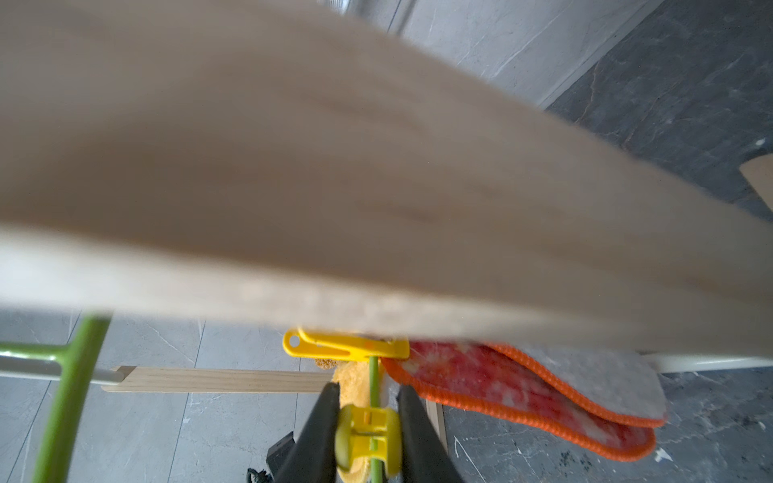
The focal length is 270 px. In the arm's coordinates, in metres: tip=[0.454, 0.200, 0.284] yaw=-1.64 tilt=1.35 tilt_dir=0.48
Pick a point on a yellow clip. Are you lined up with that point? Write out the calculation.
Yellow clip: pixel (366, 425)
Where the gripper would land if lowered vertically: (735, 407)
Offset right in the image ≈ -0.008 m
Offset up in the image ≈ -0.009 m
Image right, in the arm's axes = (cos(yaw), sin(yaw)) = (cos(-1.64), sin(-1.64)) = (-0.069, -0.998)
Image up, in the arm's axes = (-sin(yaw), cos(yaw)) = (0.998, -0.069)
Move = offset right × image right + offset up × image up = -0.008 × (-0.069, -0.998) + (-0.009) × (0.998, -0.069) = (-0.008, 0.009) m
Goal = tip + move = (0.454, 0.200) + (-0.008, 0.009) = (0.446, 0.209) m
Length of the move = √((-0.008)² + 0.009²) = 0.012 m
Lined up (within 0.02 m)? 0.012 < 0.02, so yes
